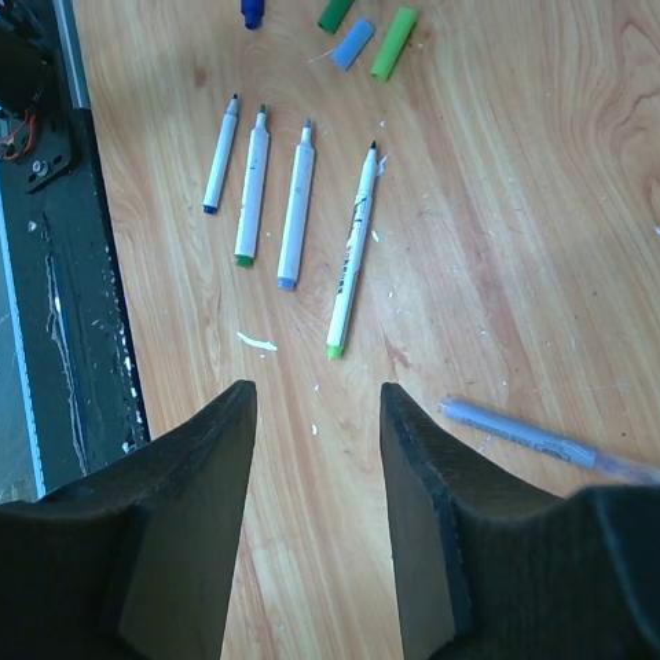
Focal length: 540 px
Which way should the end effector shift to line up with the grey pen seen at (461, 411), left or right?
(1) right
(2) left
1
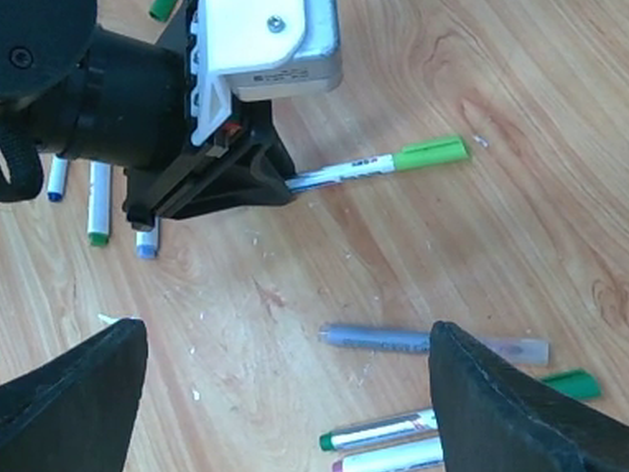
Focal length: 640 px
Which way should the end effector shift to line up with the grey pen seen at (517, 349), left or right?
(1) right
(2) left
1
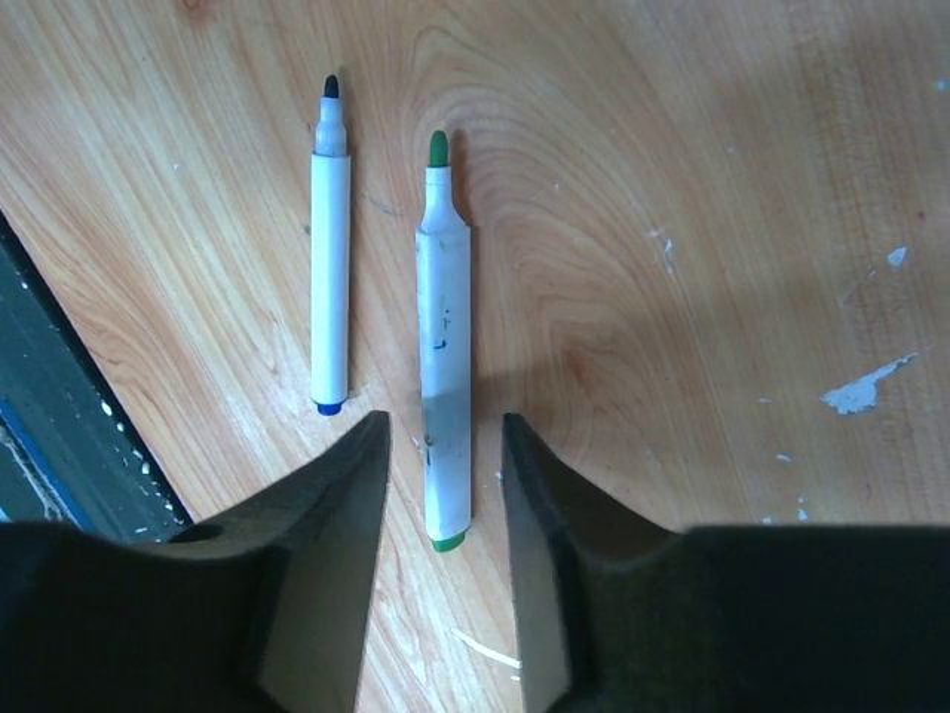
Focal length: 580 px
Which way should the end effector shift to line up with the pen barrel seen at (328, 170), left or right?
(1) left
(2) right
1
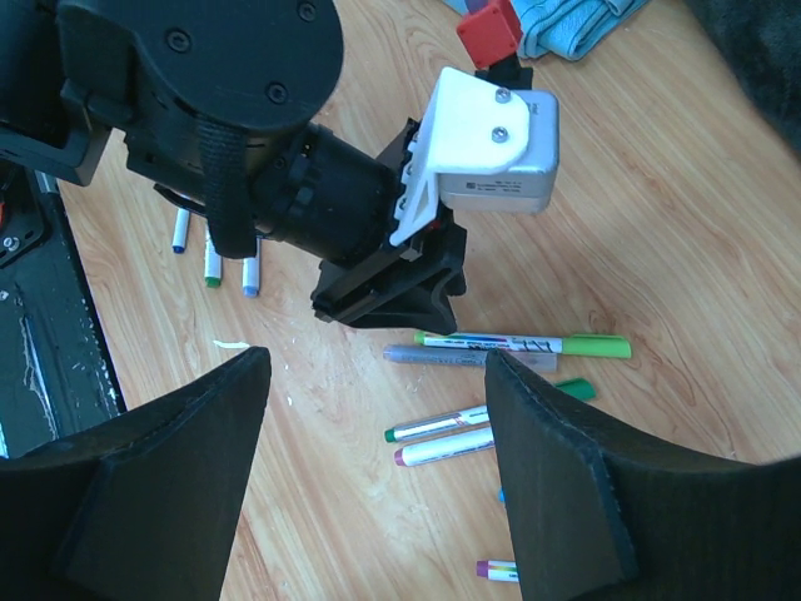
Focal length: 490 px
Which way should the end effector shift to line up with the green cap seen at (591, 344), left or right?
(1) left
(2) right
2
